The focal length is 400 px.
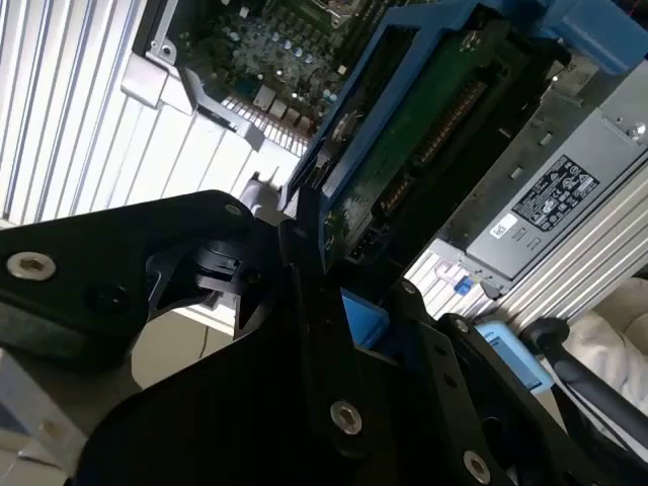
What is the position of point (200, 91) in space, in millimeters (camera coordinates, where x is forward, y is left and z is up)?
(335, 102, 126)

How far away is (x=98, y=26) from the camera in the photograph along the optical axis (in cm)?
45.0

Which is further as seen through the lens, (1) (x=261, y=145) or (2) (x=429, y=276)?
(2) (x=429, y=276)

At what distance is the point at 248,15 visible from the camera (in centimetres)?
42.4

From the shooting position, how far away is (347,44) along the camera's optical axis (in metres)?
0.439

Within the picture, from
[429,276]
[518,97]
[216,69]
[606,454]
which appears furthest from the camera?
[606,454]

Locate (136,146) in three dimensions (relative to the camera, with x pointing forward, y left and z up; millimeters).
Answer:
(519, 242, 123)

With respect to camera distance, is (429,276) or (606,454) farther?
(606,454)

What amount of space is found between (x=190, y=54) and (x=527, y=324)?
631 millimetres

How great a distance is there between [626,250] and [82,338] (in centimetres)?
74.6

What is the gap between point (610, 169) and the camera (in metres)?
0.358

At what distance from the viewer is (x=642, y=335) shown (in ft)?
2.640

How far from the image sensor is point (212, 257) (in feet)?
0.341

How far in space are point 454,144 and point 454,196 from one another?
14 mm

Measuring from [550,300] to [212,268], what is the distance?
673 mm

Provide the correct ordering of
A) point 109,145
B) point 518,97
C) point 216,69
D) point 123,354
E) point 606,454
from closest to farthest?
point 123,354 → point 518,97 → point 216,69 → point 109,145 → point 606,454

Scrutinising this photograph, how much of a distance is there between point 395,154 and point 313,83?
14.78 inches

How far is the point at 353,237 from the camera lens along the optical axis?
4.82 inches

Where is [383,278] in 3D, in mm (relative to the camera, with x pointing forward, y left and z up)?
(122, -19, -12)

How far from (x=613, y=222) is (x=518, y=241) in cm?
30.2

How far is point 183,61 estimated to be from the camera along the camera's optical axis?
337 millimetres

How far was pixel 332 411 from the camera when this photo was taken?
0.067 metres

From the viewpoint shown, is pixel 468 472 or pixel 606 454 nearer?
pixel 468 472
